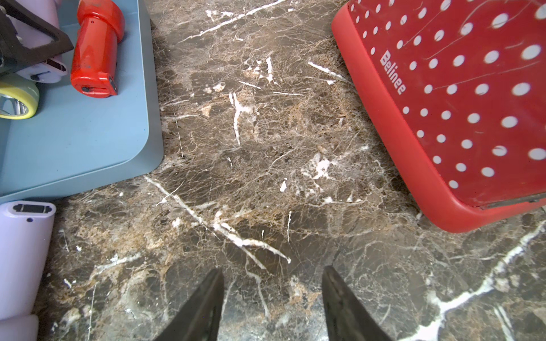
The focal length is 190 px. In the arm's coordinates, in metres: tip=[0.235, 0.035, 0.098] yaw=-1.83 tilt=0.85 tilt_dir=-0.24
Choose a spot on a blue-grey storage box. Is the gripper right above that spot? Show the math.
Blue-grey storage box: at (90, 142)
Where the gripper would land: (275, 266)
Error right in the image ~ -0.212 m
Error up in the image ~ 0.117 m
Image right, in the arm's axes = (cos(yaw), sin(yaw)) = (cos(-1.83), sin(-1.83)) = (-0.256, -0.967)
Image up, in the arm's axes = (-sin(yaw), cos(yaw)) = (0.967, -0.256)
Move = error right * image right + error up * image up = -0.212 * (-0.256, -0.967) + 0.117 * (0.967, -0.256) = (0.167, 0.175) m
Goal = tip + move = (0.235, 0.035) + (0.167, 0.175) = (0.402, 0.210) m
Distance to move = sqrt(0.167**2 + 0.175**2) = 0.242 m
Lined up (within 0.02 m)? 0.242 >= 0.02, so no
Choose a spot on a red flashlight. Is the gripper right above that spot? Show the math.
Red flashlight: at (101, 19)
Where the gripper would land: (275, 266)
Error right in the image ~ -0.215 m
Error up in the image ~ 0.257 m
Image right, in the arm's axes = (cos(yaw), sin(yaw)) = (cos(-1.83), sin(-1.83)) = (-0.256, -0.967)
Image up, in the arm's axes = (-sin(yaw), cos(yaw)) = (0.967, -0.256)
Move = error right * image right + error up * image up = -0.215 * (-0.256, -0.967) + 0.257 * (0.967, -0.256) = (0.304, 0.142) m
Goal = tip + move = (0.235, 0.035) + (0.304, 0.142) = (0.539, 0.177) m
Distance to move = sqrt(0.304**2 + 0.142**2) = 0.336 m
Lined up (within 0.02 m)? 0.336 >= 0.02, so no
